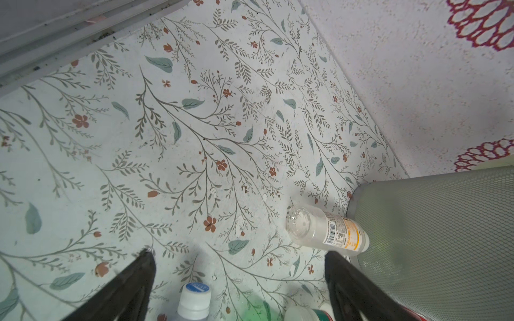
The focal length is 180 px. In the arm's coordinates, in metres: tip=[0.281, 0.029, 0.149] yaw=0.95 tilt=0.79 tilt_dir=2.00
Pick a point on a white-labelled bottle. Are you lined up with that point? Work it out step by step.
White-labelled bottle: pixel (318, 229)
Going straight down, the gripper lands at: (186, 226)
Gap right in the image ≈ 0.166 m
Gap up in the image ≈ -0.008 m
Image right, in the arm's axes = (cos(yaw), sin(yaw)) = (cos(0.95), sin(0.95)) = (0.582, 0.813)
Image up, in the arm's axes = (-sin(yaw), cos(yaw)) = (-0.813, 0.582)
Move = gap right * image right + gap up * image up = 0.166 * (0.582, 0.813) + (-0.008) * (-0.813, 0.582) = (0.103, 0.130) m
Goal = tip + move = (0.281, 0.029) + (0.103, 0.130) = (0.384, 0.159) m
Length of the move = sqrt(0.103^2 + 0.130^2) = 0.166 m
Lined up (within 0.02 m)? 0.166 >= 0.02, so no
